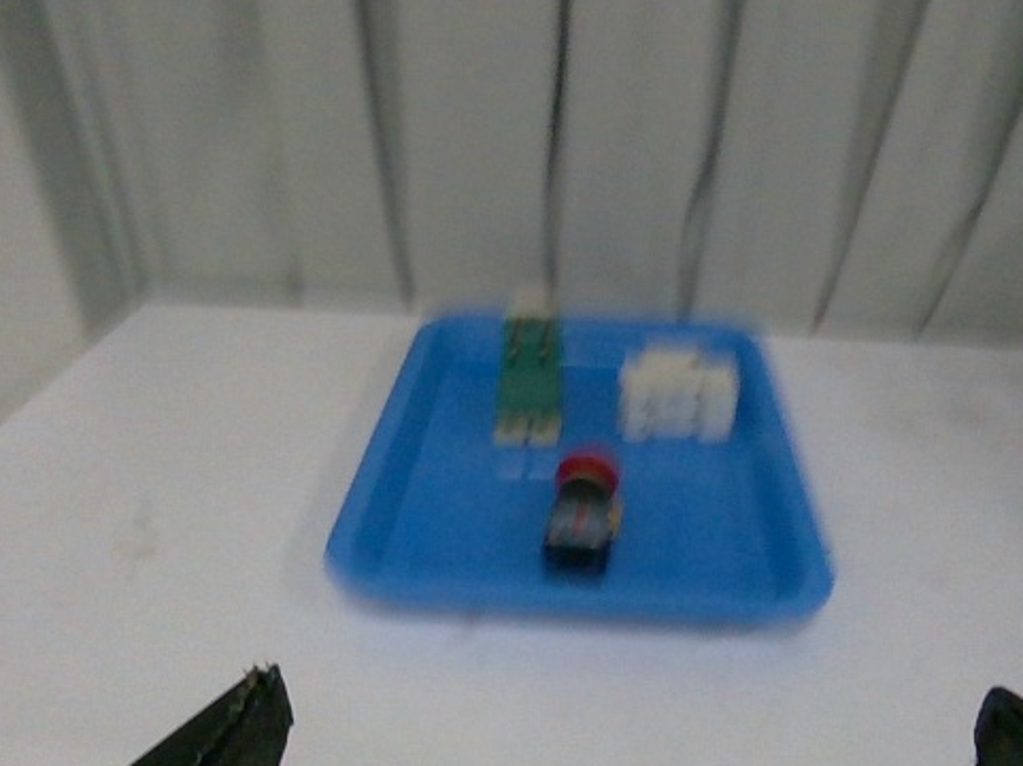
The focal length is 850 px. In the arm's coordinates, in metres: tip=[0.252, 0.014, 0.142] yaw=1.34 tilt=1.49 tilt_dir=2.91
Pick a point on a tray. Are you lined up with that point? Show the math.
Tray: at (417, 533)
Spot straight below the gripper: below the picture
Offset right in the picture ≈ -0.077 m
Offset up in the picture ≈ 0.327 m
Picture right, in the arm's axes = (cos(yaw), sin(yaw)) = (cos(1.34), sin(1.34)) = (0.229, 0.973)
Picture up, in the arm's axes = (-sin(yaw), cos(yaw)) = (-0.973, 0.229)
Move = offset right * picture right + offset up * picture up = -0.077 * (0.229, 0.973) + 0.327 * (-0.973, 0.229) = (-0.336, 0.000) m
Goal = tip + move = (0.252, 0.014) + (-0.336, 0.000) = (-0.084, 0.014) m
Length of the move = sqrt((-0.336)^2 + 0.000^2) = 0.336 m
Lined up (within 0.02 m)? 0.336 >= 0.02, so no
